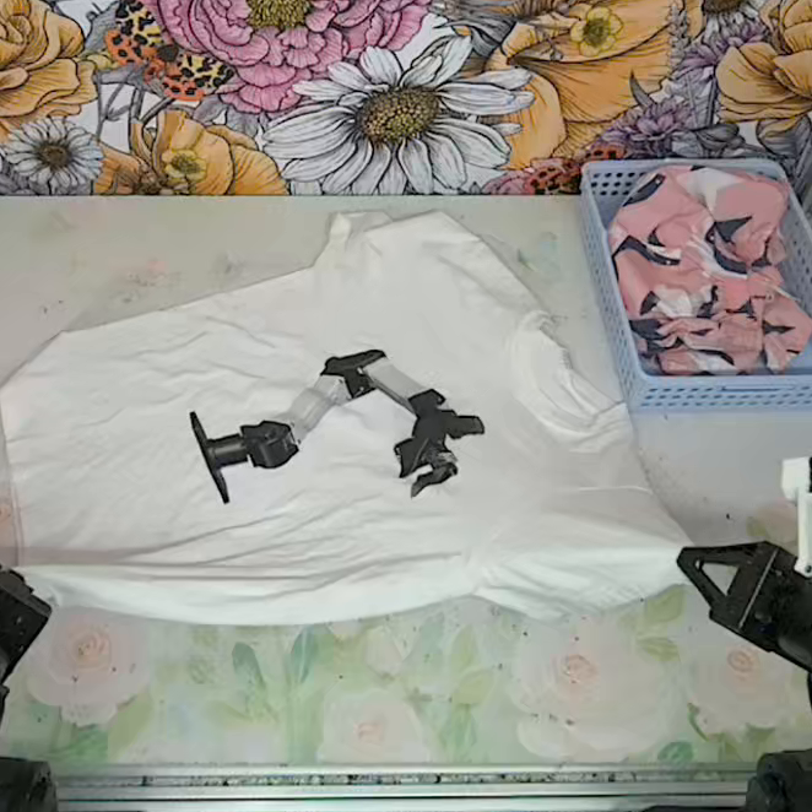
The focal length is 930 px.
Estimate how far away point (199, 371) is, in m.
1.07
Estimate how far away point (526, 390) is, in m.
1.04
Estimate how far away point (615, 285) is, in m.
1.05
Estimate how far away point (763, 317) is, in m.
1.09
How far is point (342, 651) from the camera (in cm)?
86.4
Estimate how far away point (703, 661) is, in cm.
86.1
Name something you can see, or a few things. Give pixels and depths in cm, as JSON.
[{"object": "pink patterned garment", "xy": [698, 250], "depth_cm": 111.2}]
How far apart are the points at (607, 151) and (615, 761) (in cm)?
73.0
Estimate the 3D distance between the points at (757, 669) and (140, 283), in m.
0.78
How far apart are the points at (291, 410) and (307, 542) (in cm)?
16.1
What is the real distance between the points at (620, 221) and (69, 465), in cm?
68.8
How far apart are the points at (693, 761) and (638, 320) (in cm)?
45.2
